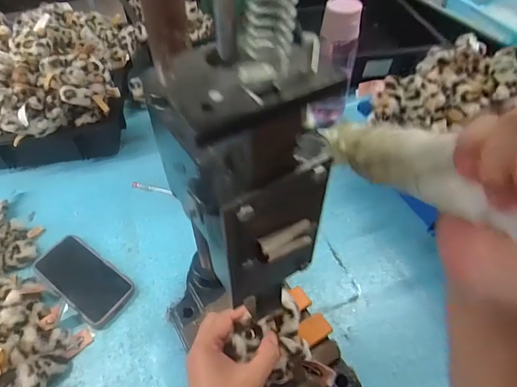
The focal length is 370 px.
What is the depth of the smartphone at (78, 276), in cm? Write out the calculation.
Opposite edges: (52, 247), (119, 311)
Physical span across the line of sight ≈ 14.4 cm
Apparent span = √((119 - 52)² + (311 - 247)²) = 93 px
Depth = focal length · physical span / apparent span = 370 · 14.4 / 93 = 57.3 cm
